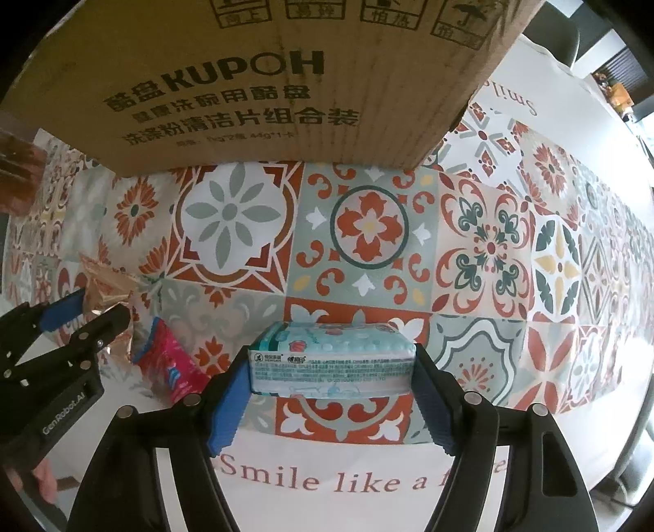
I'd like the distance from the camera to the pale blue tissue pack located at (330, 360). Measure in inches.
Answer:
4.0 inches or so.
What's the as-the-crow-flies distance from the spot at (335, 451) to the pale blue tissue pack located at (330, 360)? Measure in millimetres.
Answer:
Roughly 105 millimetres in a straight line.
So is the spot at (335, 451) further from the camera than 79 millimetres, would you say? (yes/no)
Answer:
Yes
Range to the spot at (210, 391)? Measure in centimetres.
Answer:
I'd estimate 8.0 centimetres.
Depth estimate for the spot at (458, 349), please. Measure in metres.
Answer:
I'd say 0.155 metres.
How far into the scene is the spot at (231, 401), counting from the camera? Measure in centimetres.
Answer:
That's 8.1 centimetres.
